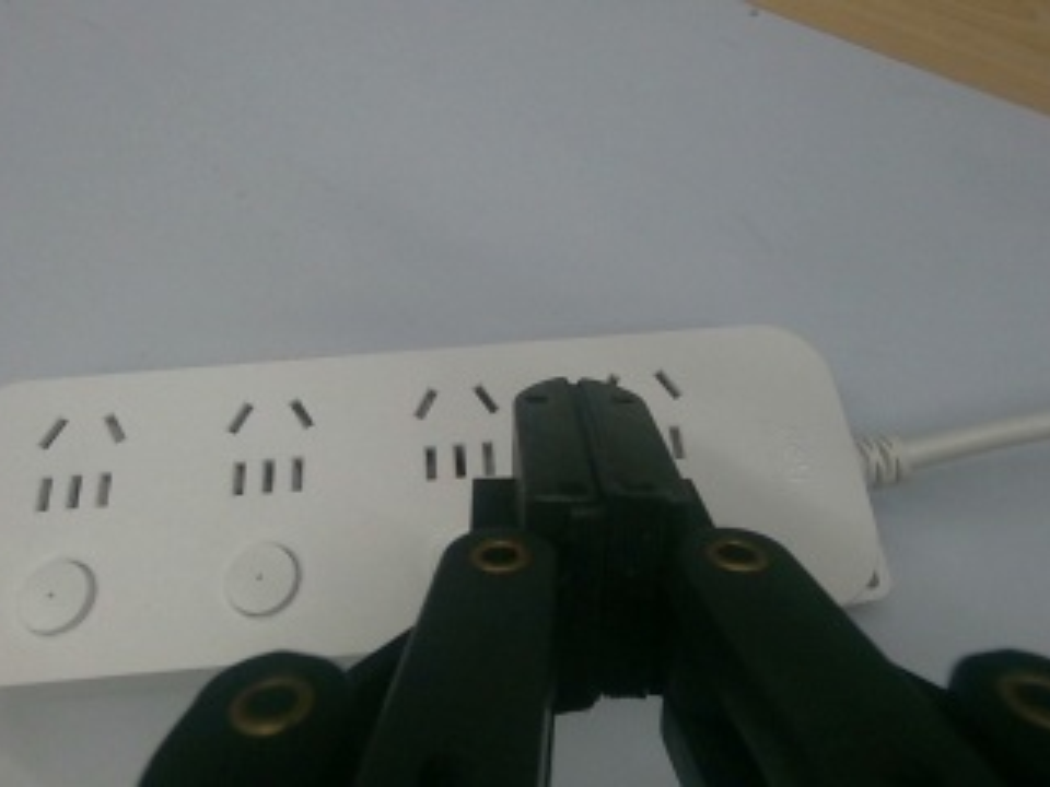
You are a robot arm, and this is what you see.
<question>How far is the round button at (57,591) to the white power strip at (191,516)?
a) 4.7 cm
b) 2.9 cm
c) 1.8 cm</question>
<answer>b)</answer>
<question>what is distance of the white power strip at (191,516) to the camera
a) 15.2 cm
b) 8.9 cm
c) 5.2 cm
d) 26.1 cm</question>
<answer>a)</answer>
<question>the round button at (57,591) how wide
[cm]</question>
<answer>1.5 cm</answer>
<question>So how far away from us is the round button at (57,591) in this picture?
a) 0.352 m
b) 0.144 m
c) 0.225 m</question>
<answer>b)</answer>
